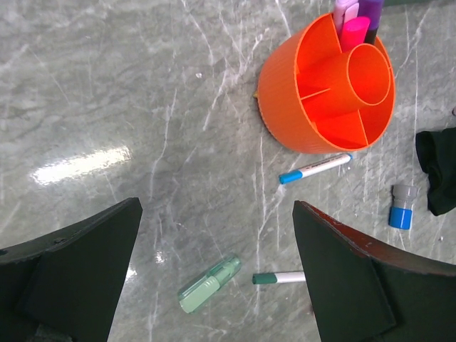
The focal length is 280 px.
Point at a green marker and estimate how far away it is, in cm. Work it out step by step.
Location: (195, 293)
Endpoints: (181, 305), (238, 259)
Apparent size = sqrt((238 - 181)^2 + (305 - 259)^2) = 73 px
Real size: about 8.5 cm
Distance = focal length * real size / apparent size = 280 * 8.5 / 73 = 32.6 cm
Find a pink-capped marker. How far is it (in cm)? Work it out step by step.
Location: (355, 28)
Endpoints: (342, 30), (364, 37)
Apparent size = sqrt((364 - 342)^2 + (37 - 30)^2) = 23 px
Real size: about 2.4 cm
Distance = focal length * real size / apparent size = 280 * 2.4 / 23 = 29.2 cm
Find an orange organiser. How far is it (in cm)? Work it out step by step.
Location: (326, 99)
Endpoints: (268, 60), (389, 121)
Apparent size = sqrt((389 - 268)^2 + (121 - 60)^2) = 136 px
Real size: about 15.9 cm
Distance = focal length * real size / apparent size = 280 * 15.9 / 136 = 32.7 cm
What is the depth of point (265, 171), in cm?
36.7
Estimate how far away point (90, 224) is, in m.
0.102
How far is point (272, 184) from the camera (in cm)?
37.1
